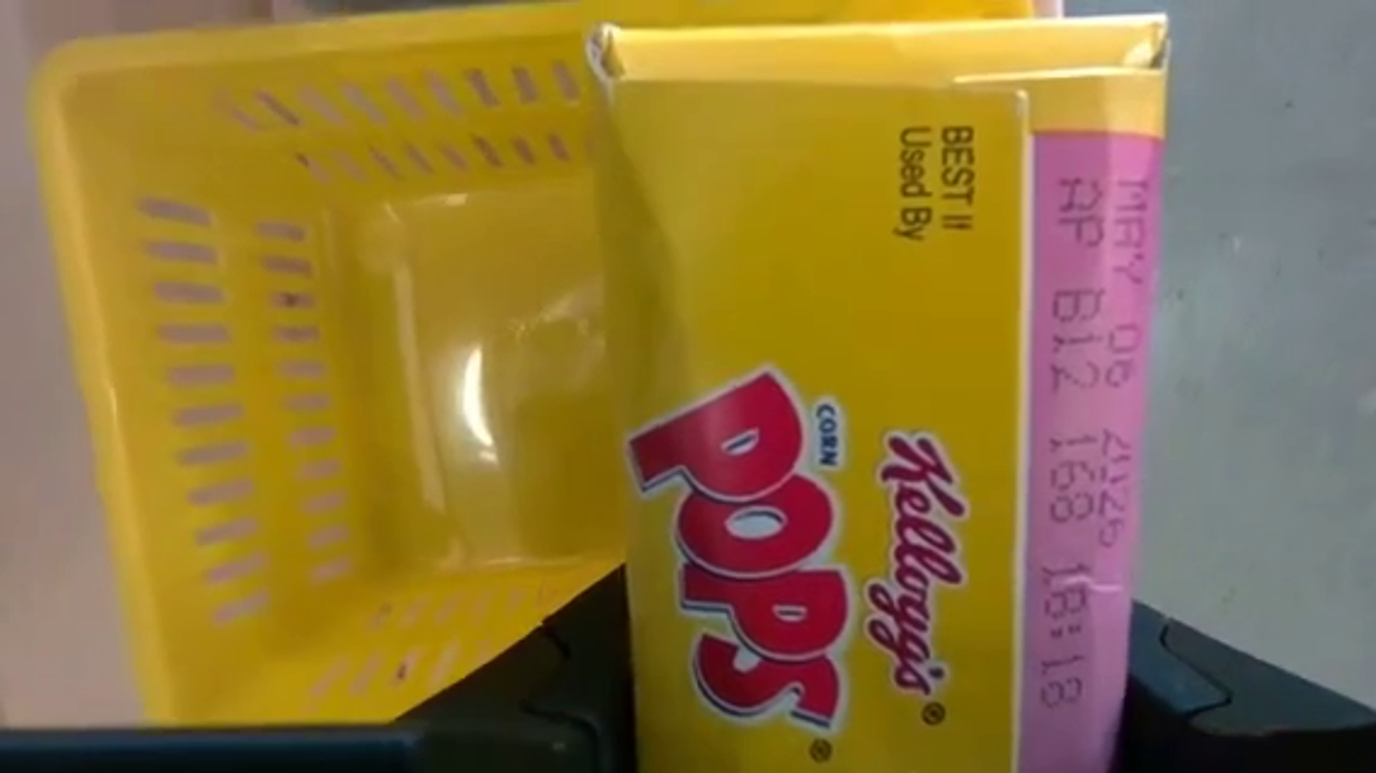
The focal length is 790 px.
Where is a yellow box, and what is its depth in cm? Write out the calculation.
Location: (880, 255)
Edges: (628, 454), (1136, 442)
Size in the image = √((1136 − 628)² + (454 − 442)²) = 508 px
Real size ≈ 3.6 cm
Distance from the camera = focal length × real size / size in the image = 790 × 3.6 / 508 = 5.6 cm
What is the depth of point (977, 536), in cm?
5.4
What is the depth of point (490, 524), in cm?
17.5
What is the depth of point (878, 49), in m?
0.05
